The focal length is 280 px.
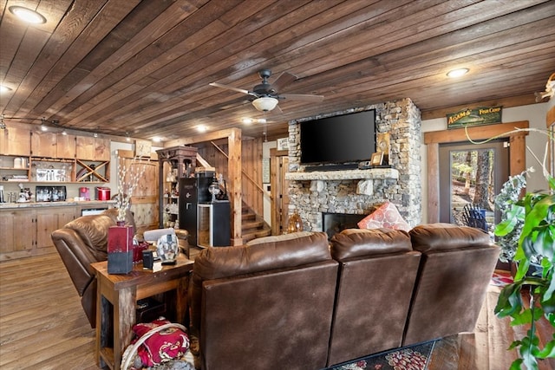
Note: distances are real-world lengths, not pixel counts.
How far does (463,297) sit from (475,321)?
369mm

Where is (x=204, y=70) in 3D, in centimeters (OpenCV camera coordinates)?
(-78, -122, 294)

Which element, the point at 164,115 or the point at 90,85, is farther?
the point at 164,115

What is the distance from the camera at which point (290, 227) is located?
5.24 metres

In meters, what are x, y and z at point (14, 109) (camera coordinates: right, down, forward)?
(-4.34, -1.24, 4.55)

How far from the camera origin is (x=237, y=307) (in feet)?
4.94

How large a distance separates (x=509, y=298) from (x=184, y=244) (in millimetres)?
3142

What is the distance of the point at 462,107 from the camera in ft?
14.0

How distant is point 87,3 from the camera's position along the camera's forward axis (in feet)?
6.13

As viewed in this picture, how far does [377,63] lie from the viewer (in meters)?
2.82

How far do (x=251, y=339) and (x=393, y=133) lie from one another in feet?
11.8

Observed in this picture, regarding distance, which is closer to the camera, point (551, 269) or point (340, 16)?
point (551, 269)

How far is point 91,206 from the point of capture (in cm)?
568

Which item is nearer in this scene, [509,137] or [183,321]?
[183,321]

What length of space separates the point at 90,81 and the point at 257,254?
10.3 feet

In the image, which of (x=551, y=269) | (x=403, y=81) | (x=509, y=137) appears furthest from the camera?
(x=509, y=137)

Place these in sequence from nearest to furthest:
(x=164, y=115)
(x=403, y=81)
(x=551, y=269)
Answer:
(x=551, y=269), (x=403, y=81), (x=164, y=115)

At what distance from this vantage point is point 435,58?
2.70m

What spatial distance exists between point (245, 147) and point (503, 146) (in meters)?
5.17

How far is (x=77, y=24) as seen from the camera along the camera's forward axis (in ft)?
6.91

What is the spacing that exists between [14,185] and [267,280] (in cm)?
632

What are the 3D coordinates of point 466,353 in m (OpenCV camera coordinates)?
(1.44, 1.29, 2.10)

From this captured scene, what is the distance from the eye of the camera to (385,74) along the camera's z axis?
122 inches
